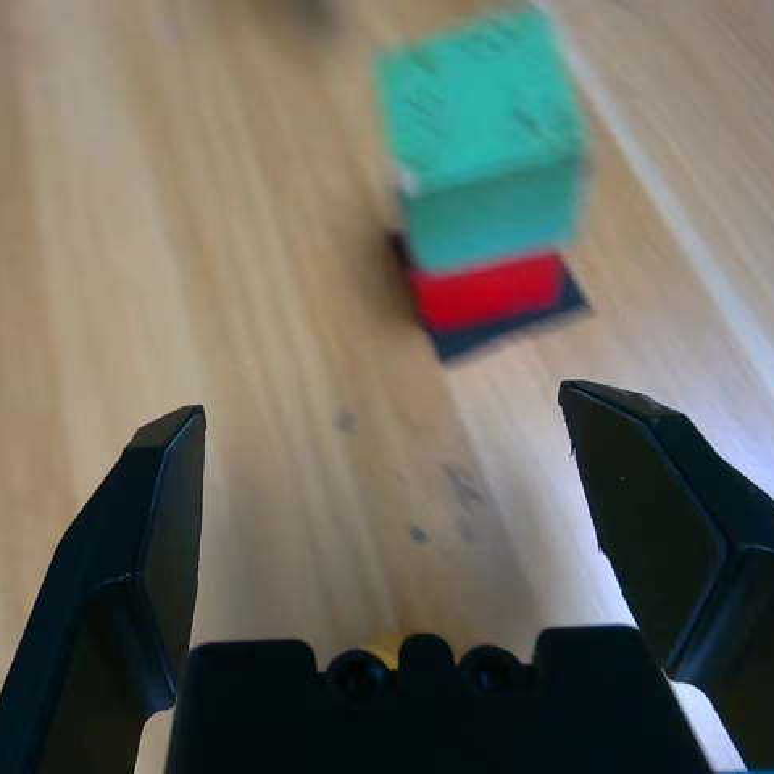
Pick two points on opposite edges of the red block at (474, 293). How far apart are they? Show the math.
True size ≈ 4.4 cm
Edges: (417, 298), (563, 286)
Apparent size = sqrt((563 - 417)^2 + (298 - 286)^2) = 146 px
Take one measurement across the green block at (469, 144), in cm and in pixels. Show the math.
True size ≈ 3.9 cm
Edges: (395, 162), (581, 119)
Apparent size = sqrt((581 - 395)^2 + (162 - 119)^2) = 191 px
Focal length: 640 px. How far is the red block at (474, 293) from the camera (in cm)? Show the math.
Distance from the camera = focal length * true size / apparent size = 640 * 4.4 / 146 = 19.3 cm
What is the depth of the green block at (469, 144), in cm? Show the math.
Distance from the camera = focal length * true size / apparent size = 640 * 3.9 / 191 = 13.1 cm
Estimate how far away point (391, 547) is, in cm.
19.1
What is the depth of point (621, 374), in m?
0.187
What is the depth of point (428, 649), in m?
0.063
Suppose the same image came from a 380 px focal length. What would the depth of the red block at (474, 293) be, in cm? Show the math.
Distance from the camera = focal length * true size / apparent size = 380 * 4.4 / 146 = 11.5 cm
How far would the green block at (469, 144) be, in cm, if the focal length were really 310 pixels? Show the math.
Distance from the camera = focal length * true size / apparent size = 310 * 3.9 / 191 = 6.3 cm
